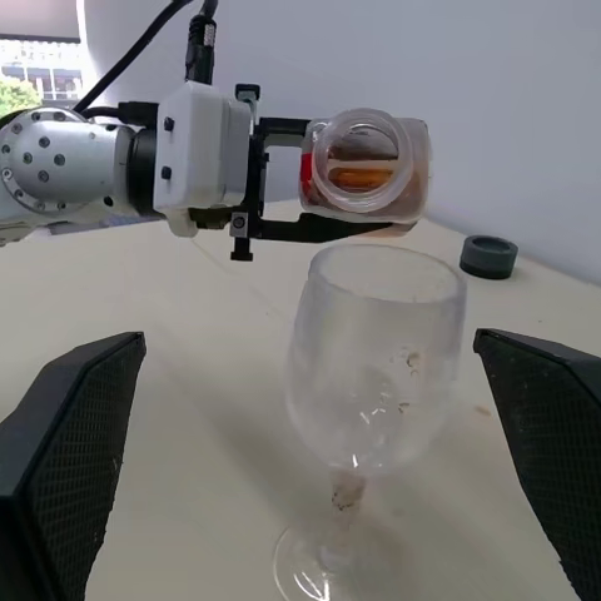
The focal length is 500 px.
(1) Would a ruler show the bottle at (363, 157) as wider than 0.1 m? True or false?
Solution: false
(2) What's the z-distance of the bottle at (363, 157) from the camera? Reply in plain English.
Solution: In this image, the depth of the bottle at (363, 157) is roughly 20.2 cm.
